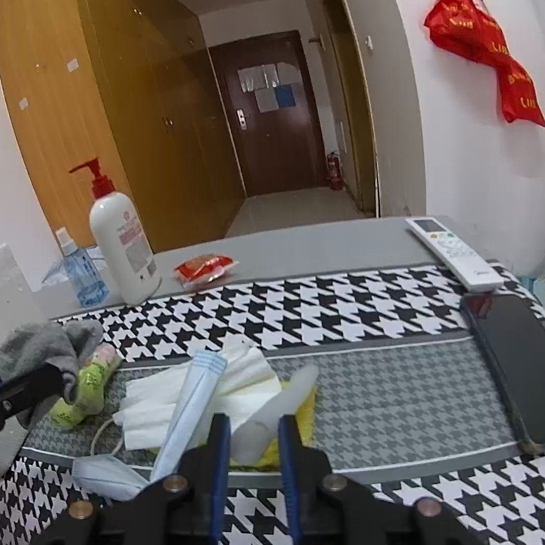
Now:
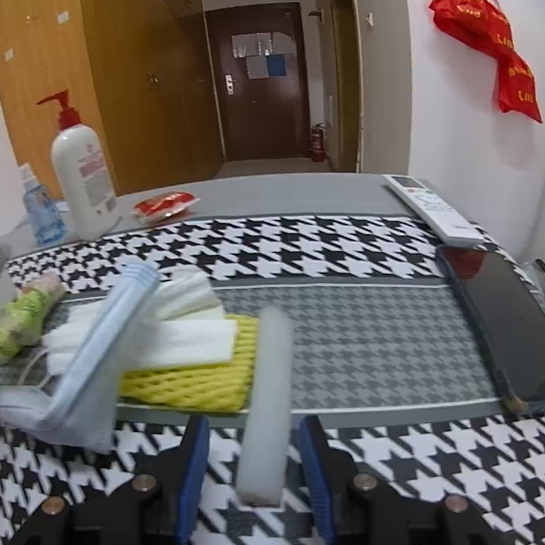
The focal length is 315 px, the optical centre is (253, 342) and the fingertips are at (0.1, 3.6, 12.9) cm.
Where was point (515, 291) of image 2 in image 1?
[533, 331]
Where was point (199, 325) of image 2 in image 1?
[260, 401]
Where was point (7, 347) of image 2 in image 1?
[72, 417]
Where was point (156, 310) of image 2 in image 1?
[219, 387]
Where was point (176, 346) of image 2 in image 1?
[242, 420]
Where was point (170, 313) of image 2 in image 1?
[231, 387]
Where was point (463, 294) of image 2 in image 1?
[485, 345]
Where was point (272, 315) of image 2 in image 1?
[320, 384]
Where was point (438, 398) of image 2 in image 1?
[464, 448]
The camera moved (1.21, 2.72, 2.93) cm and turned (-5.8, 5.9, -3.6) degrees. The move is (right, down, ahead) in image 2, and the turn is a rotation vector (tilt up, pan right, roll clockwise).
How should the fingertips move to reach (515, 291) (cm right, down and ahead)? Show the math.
Same point in image 1: (533, 331)
Lens distortion: too large to triangulate
Estimated depth ≈ 18.0 cm
Right of the camera ≈ 20.6 cm
Down from the camera ≈ -4.0 cm
From the fingertips = (right, down, depth) − fingertips = (20.6, -4.0, 18.0) − (0.1, 3.6, 12.9) = (20.5, -7.6, 5.1) cm
Between the fingers? no
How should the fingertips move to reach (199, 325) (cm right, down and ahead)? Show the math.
Same point in image 1: (260, 401)
Lens distortion: small
Corrected for the turn = (260, 401) rotated by (5.8, -5.9, 3.6) degrees = (225, 368)
Disparity in y = 368 − 325 = 43 px
Pixels from centre = 368 − 342 = 26 px
Depth = (focal length × move down − pixels from centre × move ahead) ÷ disparity = (315 × 2.72 − 26 × 2.93) ÷ 43 = (856.8 − 76.18) ÷ 43 = 780.62 ÷ 43 = 18.2 cm
Right of the camera = (x − centre x) × depth ÷ focal length = (199 − 253) × 18.2 ÷ 315 = -3.1 cm
Down from the camera = (y − centre y) × depth ÷ focal length = (325 − 342) × 18.2 ÷ 315 = -1.0 cm
From the fingertips = (right, down, depth) − fingertips = (-3.1, -1.0, 18.2) − (0.1, 3.6, 12.9) = (-3.2, -4.6, 5.3) cm
Between the fingers? no
